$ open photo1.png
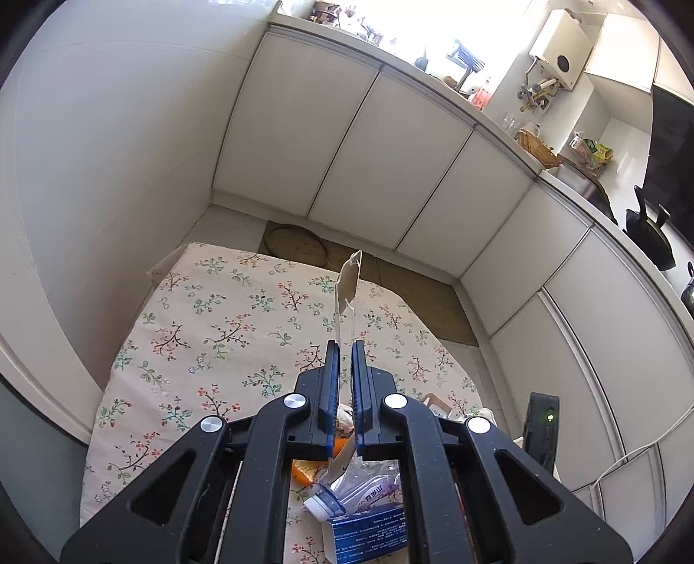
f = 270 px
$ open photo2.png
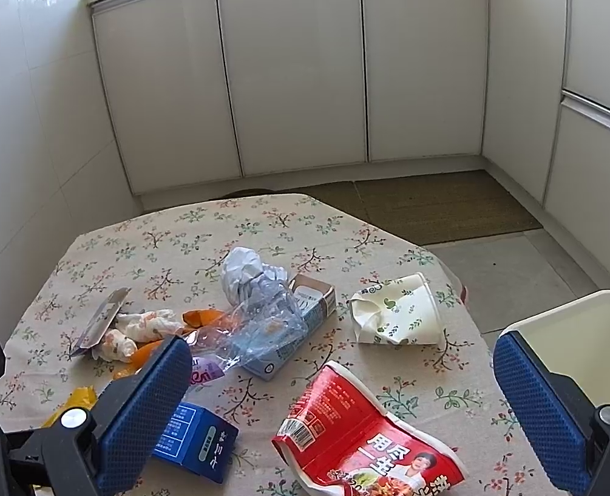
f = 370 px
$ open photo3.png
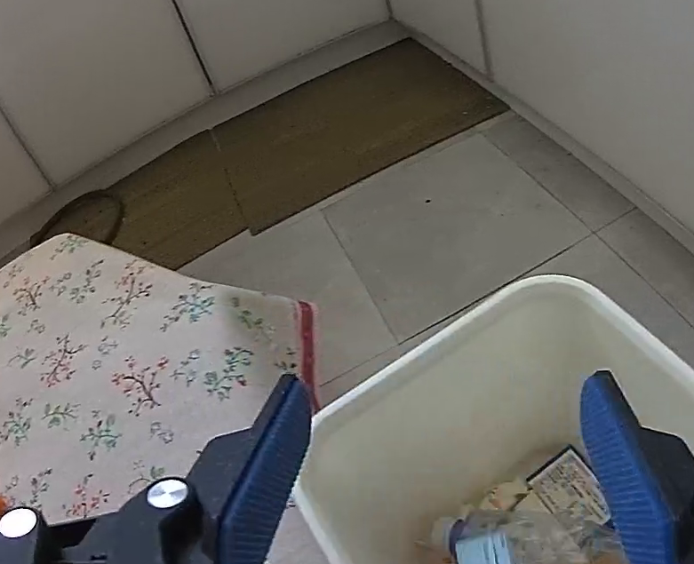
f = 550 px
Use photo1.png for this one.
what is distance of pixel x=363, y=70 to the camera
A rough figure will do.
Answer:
About 65cm
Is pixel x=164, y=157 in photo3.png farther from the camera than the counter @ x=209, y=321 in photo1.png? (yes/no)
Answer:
Yes
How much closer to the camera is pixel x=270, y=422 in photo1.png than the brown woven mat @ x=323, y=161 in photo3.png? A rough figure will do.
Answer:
88cm
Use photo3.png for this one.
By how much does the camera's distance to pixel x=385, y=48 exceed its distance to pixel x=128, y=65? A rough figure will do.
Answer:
About 20cm
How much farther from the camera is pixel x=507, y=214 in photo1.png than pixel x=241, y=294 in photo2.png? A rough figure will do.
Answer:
65cm
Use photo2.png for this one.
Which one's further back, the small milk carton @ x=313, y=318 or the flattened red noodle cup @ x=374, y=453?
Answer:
The small milk carton
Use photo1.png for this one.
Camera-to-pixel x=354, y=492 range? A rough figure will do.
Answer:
About 22cm
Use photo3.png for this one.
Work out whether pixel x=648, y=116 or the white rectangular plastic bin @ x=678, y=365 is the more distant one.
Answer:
Pixel x=648, y=116
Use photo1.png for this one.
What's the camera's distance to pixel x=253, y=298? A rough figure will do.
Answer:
About 40cm
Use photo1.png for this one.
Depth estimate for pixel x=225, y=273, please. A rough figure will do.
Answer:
About 41cm
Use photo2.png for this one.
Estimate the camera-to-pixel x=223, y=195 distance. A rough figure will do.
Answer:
About 123cm
